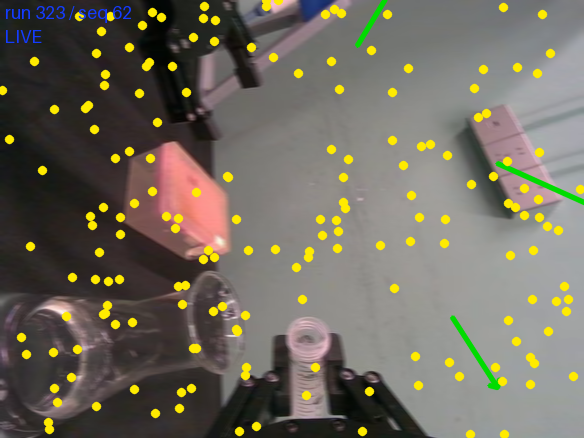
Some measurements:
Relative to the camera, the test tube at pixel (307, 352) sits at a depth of 141 mm.
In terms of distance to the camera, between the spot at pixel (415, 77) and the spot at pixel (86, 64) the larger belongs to the spot at pixel (415, 77).
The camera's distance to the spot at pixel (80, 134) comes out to 314 mm.
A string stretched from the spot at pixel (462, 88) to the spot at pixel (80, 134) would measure 847 mm.
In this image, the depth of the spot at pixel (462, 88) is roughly 861 mm.
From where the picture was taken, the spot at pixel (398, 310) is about 713 mm away.
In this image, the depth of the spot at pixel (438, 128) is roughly 838 mm.
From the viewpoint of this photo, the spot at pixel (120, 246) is 328 mm away.
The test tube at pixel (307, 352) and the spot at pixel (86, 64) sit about 350 mm from each other.
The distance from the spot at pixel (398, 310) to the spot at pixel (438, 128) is 436 mm.
